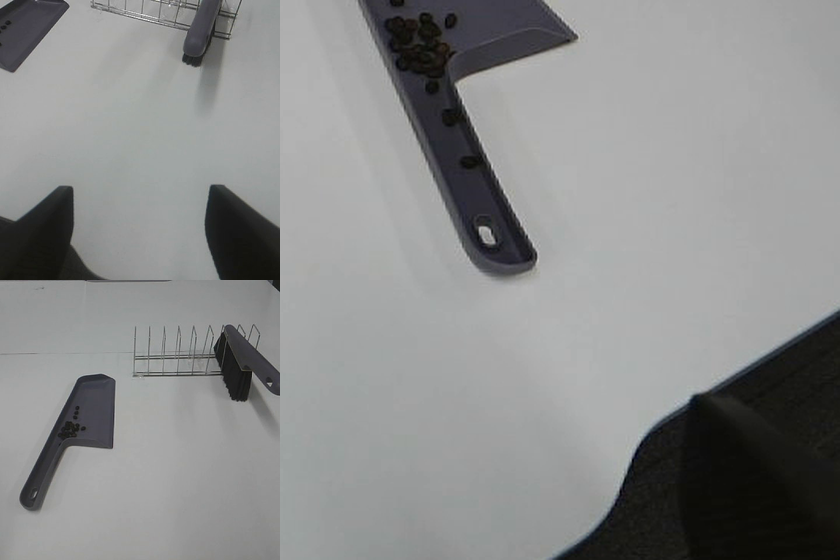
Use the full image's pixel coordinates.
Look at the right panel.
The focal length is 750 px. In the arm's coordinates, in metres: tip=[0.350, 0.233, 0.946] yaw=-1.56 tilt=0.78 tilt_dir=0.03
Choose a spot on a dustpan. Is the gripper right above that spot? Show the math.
Dustpan: pixel (482, 5)
Going straight down, the gripper lands at: (459, 540)
Error right in the image ~ 0.011 m
Error up in the image ~ 0.301 m
Image right, in the arm's axes = (cos(yaw), sin(yaw)) = (cos(-1.56), sin(-1.56)) = (0.011, -1.000)
Image up, in the arm's axes = (-sin(yaw), cos(yaw)) = (1.000, 0.011)
Move = error right * image right + error up * image up = 0.011 * (0.011, -1.000) + 0.301 * (1.000, 0.011) = (0.301, -0.008) m
Target = tip + move = (0.350, 0.233) + (0.301, -0.008) = (0.651, 0.225) m
Length of the move = sqrt(0.301**2 + (-0.008)**2) = 0.301 m
Lined up (within 0.02 m)? 0.301 >= 0.02, so no
